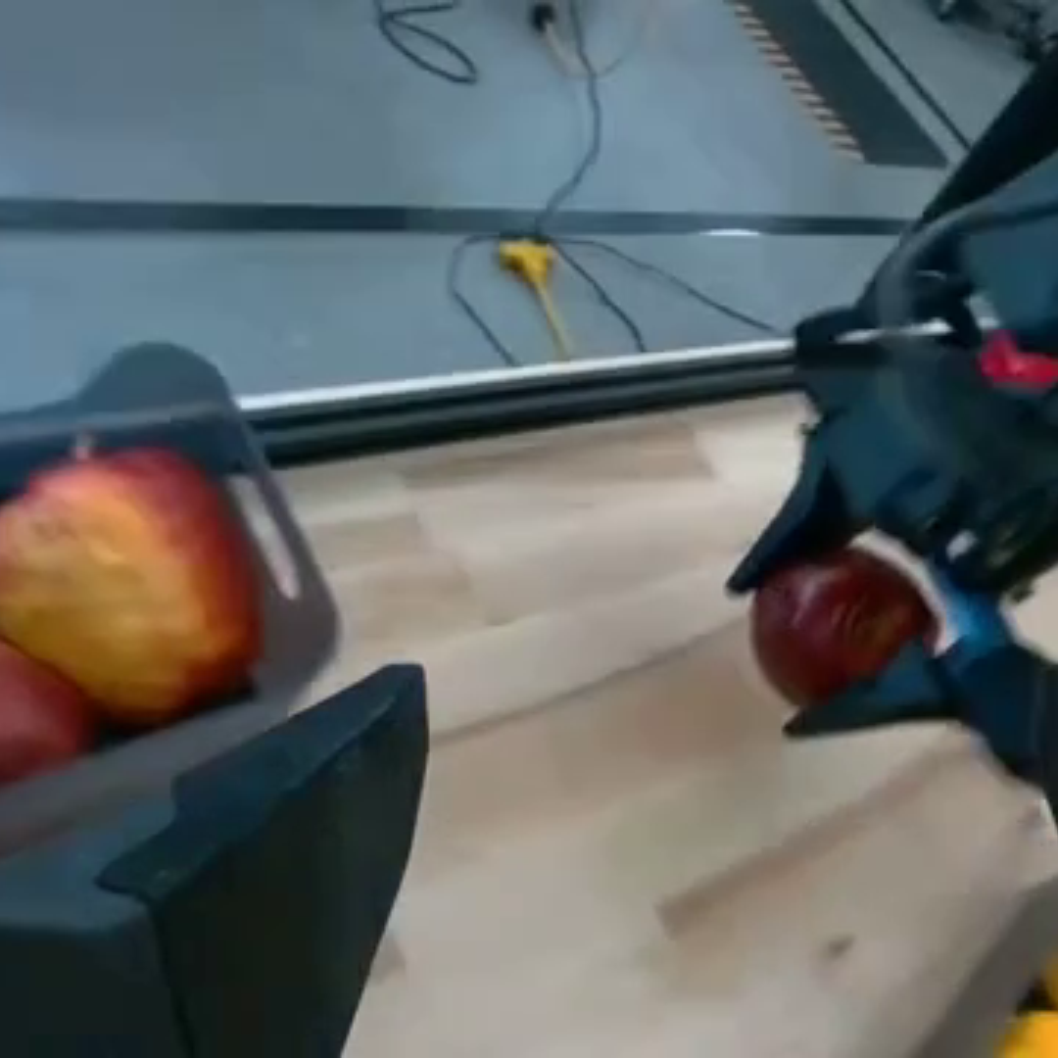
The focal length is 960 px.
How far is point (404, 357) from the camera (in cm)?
160.9
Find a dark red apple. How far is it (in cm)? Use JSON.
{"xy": [839, 612], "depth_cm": 38.0}
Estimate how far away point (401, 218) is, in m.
1.810
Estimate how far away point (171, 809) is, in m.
0.070
